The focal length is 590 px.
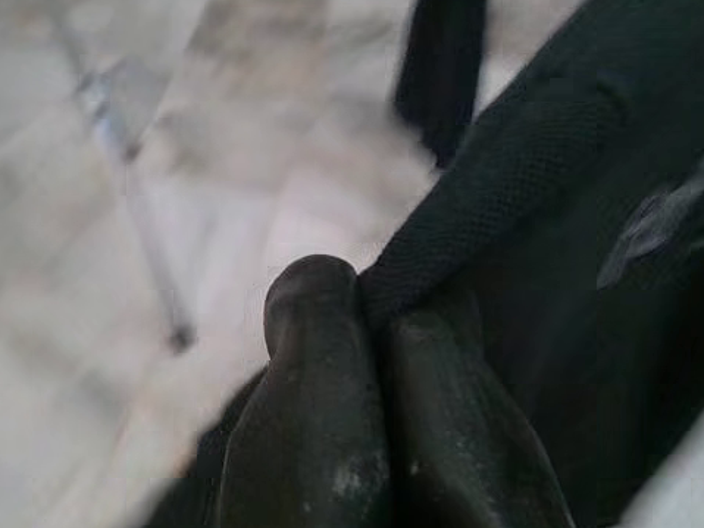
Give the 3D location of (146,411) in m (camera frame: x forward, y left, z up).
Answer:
(0.803, 0.288, -0.208)

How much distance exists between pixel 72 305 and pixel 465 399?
941 mm

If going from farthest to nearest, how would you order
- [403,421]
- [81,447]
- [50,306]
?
1. [50,306]
2. [81,447]
3. [403,421]

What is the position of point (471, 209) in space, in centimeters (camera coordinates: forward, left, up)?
(7.9, -1.6, 0.7)

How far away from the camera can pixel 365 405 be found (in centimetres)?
6.3

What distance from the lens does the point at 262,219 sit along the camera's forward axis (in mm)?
1018

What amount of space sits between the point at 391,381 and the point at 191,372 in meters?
0.82

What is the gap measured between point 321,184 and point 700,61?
97.1 cm

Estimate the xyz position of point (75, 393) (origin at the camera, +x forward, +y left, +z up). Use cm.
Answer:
(81.1, 39.5, -18.6)

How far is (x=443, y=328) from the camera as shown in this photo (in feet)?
0.24

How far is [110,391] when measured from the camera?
32.07 inches

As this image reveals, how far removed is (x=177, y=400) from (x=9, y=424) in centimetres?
23.4

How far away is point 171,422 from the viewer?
2.613 ft

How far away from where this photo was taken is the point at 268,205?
1.04 metres

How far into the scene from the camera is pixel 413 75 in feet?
3.19

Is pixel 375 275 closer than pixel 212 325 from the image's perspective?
Yes

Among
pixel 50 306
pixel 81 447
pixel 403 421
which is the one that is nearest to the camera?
pixel 403 421

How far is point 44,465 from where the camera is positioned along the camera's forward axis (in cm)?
75.7

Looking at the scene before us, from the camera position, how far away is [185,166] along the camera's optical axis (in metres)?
1.09

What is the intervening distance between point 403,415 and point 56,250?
1.01 meters

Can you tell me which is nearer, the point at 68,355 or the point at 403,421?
the point at 403,421

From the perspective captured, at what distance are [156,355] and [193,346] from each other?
2.16 inches

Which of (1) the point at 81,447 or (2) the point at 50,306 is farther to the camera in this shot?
(2) the point at 50,306
